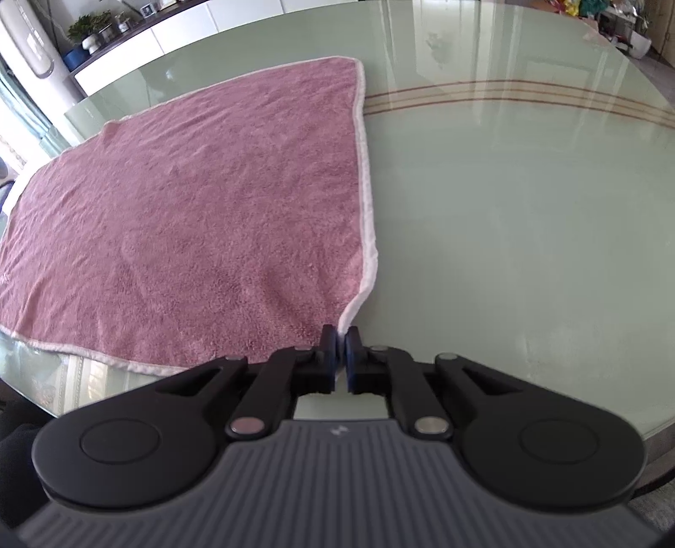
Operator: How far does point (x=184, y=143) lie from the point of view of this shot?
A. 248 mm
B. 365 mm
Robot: A
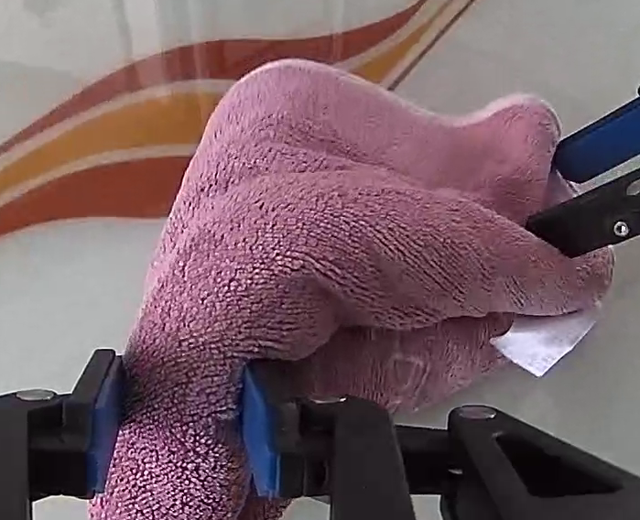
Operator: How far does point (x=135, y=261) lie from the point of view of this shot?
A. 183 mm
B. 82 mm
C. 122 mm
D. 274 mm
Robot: D
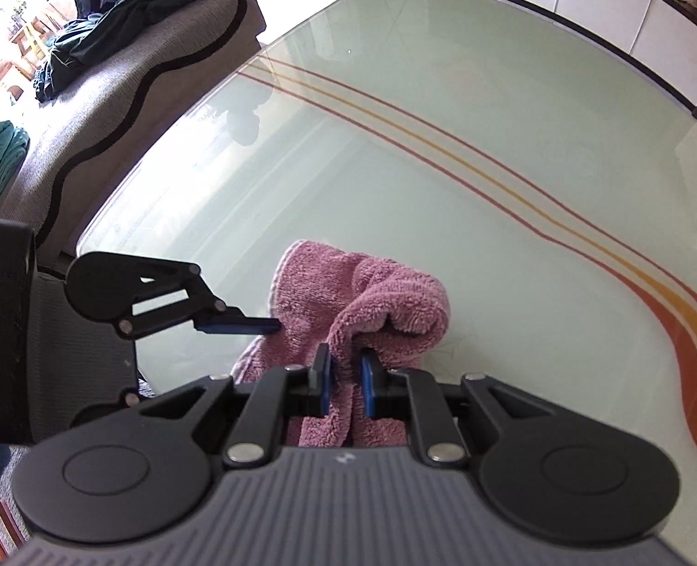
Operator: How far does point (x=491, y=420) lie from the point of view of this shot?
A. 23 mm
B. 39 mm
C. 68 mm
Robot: C
